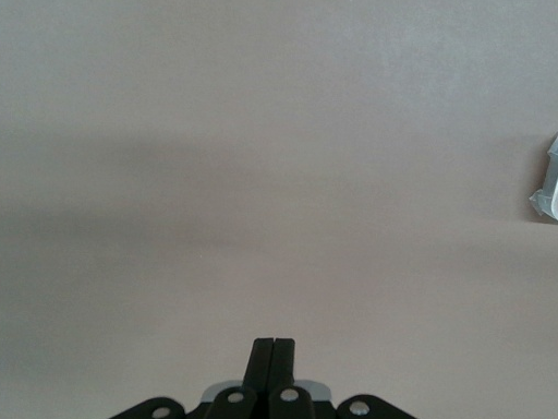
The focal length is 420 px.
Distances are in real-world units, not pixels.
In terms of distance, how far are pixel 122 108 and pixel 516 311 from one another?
543mm

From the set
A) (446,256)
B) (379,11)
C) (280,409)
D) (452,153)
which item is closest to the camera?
(280,409)

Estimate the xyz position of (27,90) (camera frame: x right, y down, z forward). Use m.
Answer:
(-0.261, -0.124, 0.449)

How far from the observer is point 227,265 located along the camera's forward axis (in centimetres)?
51.3

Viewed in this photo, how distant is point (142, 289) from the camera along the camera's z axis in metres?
0.520

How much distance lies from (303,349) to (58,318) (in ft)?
1.005

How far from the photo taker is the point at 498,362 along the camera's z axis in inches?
22.18

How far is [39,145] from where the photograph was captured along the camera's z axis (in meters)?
0.466

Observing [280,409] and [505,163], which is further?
[505,163]

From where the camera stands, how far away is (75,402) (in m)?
0.567

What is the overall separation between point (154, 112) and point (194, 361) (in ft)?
1.033

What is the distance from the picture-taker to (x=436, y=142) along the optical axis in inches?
18.60

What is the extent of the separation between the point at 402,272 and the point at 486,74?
24.9 cm

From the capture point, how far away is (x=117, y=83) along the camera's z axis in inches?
17.63

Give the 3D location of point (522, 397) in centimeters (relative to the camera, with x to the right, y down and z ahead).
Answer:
(34.6, 26.8, 58.2)

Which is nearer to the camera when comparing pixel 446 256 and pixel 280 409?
pixel 280 409

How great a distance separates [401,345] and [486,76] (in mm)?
348

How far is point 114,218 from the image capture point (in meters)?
0.492

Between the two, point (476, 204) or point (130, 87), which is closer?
point (130, 87)

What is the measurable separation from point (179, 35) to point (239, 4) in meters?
0.069

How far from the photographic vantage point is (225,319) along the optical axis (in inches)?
21.04

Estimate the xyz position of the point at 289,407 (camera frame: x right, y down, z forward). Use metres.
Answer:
(0.003, 0.053, 0.113)

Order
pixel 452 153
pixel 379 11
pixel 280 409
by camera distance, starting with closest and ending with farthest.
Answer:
pixel 280 409 < pixel 379 11 < pixel 452 153
